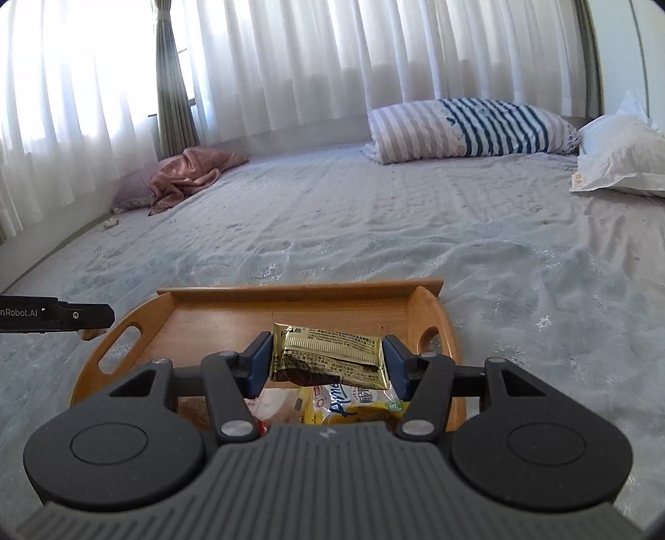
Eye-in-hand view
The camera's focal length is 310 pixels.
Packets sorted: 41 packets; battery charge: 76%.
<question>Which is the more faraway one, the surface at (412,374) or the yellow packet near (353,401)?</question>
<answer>yellow packet near (353,401)</answer>
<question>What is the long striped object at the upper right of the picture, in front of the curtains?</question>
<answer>A pillow.</answer>
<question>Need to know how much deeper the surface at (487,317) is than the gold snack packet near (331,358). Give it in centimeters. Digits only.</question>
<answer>14.5</answer>
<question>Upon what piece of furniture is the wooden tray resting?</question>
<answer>The bed.</answer>
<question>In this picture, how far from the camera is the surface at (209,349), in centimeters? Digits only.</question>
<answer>30.6</answer>
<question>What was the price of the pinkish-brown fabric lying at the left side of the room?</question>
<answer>The photo cannot show its price.</answer>
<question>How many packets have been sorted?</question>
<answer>41 packets.</answer>
